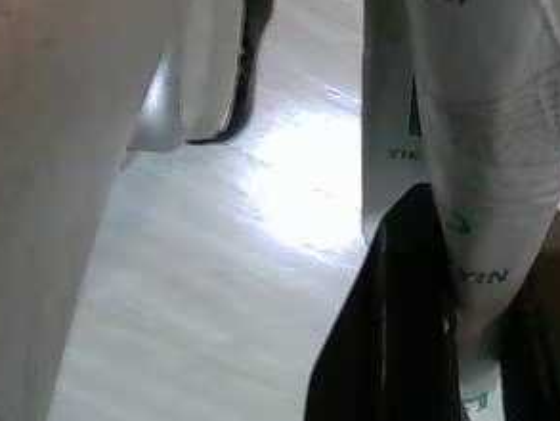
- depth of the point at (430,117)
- 63 mm or so.
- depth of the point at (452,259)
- 75 mm or so.
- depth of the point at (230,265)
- 653 mm or so.
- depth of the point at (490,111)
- 58 mm or so.
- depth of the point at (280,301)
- 669 mm or so.
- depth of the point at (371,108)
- 107 mm or so.
